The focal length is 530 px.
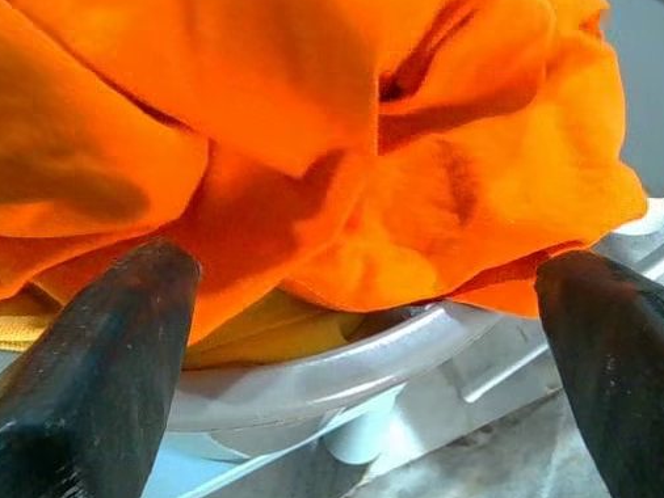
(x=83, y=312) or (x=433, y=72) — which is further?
(x=433, y=72)

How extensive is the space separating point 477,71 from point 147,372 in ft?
0.36

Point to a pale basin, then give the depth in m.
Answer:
(341, 353), 0.145 m

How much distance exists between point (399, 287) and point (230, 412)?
5.8 cm

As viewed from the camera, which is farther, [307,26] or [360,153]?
[360,153]

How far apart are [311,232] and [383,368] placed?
43 millimetres

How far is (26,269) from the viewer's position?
5.03 inches

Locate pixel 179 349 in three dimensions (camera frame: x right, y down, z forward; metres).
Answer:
(-0.027, 0.018, 0.094)

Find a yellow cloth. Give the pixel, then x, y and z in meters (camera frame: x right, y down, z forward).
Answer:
[260, 326], at (-0.021, 0.023, 0.154)

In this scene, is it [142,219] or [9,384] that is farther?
[142,219]

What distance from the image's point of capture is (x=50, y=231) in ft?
0.40

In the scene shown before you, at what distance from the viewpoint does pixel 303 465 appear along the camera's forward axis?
689 mm

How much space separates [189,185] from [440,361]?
0.284 feet

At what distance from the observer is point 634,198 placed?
0.15 meters

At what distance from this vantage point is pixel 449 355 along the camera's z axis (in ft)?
0.52

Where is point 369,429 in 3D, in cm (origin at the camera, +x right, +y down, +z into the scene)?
(4.4, 21.6, 63.7)

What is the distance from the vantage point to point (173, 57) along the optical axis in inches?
4.10

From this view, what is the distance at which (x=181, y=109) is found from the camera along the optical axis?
0.11m

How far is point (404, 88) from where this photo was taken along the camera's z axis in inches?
5.51
